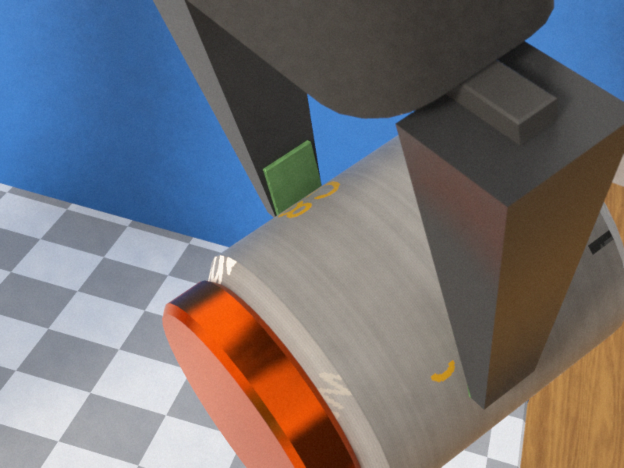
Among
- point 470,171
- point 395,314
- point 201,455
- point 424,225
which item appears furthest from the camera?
point 201,455

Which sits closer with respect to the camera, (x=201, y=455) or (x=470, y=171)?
(x=470, y=171)

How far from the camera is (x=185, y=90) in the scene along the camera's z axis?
0.796 metres

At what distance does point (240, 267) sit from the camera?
0.305m

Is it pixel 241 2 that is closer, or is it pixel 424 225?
pixel 241 2

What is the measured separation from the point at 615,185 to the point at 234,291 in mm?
2822

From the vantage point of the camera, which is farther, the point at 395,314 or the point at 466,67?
the point at 395,314

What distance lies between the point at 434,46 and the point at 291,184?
0.458 feet

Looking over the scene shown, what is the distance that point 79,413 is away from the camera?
0.668 meters

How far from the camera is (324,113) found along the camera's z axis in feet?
2.565

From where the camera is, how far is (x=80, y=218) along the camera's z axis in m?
0.843

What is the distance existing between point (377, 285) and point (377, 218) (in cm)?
1.9

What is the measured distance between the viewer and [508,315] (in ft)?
0.822

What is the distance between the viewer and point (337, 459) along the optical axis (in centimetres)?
29.1

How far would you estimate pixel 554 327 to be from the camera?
0.310 metres

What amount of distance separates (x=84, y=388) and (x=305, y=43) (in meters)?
0.509

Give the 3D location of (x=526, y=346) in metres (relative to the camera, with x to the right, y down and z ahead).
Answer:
(0.049, 0.026, 0.278)

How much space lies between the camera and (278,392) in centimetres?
28.6

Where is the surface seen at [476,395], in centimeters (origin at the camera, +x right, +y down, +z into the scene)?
(4.0, 3.9, 29.3)

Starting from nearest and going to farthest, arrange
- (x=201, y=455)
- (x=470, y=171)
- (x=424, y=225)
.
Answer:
(x=470, y=171) < (x=424, y=225) < (x=201, y=455)

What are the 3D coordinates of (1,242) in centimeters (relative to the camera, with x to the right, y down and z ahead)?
(-20.5, 0.6, 79.8)

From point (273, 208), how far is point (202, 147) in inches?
18.66
